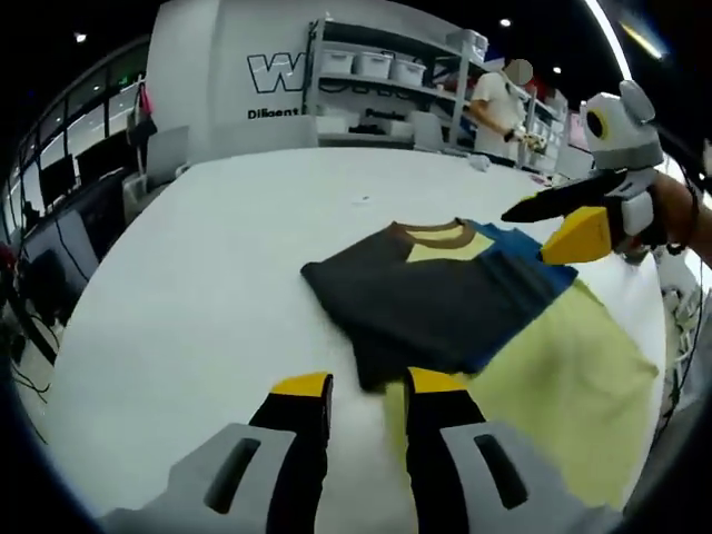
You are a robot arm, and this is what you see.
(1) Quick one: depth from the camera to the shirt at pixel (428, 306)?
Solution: 0.191 metres
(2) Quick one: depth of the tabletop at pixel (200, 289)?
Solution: 0.196 metres
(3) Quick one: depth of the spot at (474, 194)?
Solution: 0.520 metres
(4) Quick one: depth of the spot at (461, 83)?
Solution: 1.791 metres
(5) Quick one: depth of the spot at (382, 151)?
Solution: 0.859 metres
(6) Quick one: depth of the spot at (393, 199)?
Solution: 0.412 metres
